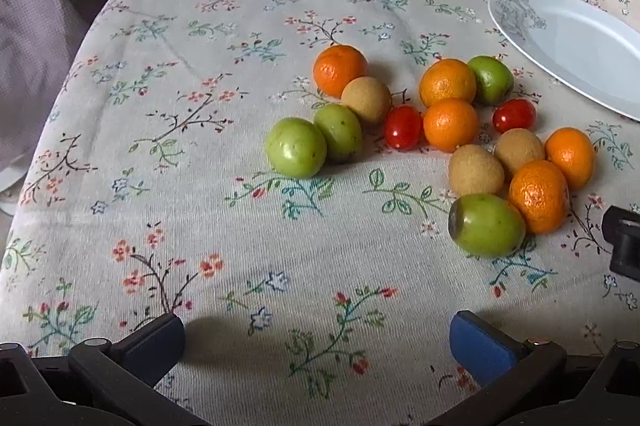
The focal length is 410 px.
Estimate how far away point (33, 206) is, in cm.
18.9
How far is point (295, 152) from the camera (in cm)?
18.1
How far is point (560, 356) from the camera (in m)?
0.084
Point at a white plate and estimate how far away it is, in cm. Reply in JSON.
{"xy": [582, 45], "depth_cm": 28.3}
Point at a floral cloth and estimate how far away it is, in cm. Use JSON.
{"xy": [318, 294], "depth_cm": 16.5}
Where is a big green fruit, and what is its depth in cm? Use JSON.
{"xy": [336, 122], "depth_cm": 19.5}
